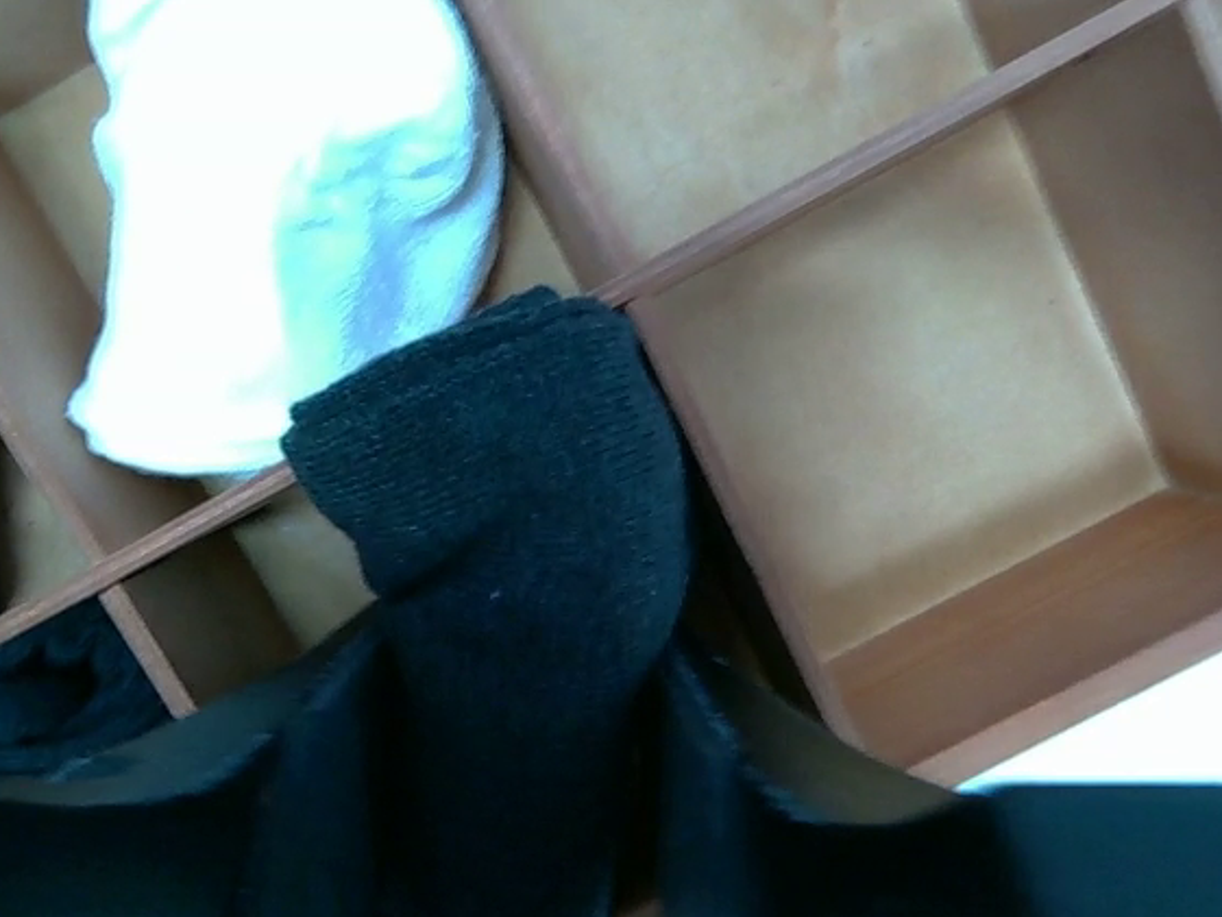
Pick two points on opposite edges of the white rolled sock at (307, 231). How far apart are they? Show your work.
Physical size ≈ 5.7 cm
Opposite edges: (112, 222), (495, 240)
Size in pixels = √((495 - 112)² + (240 - 222)²) = 383 px
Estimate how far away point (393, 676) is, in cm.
12.6
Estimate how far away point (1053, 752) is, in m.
0.179
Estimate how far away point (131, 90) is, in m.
0.116
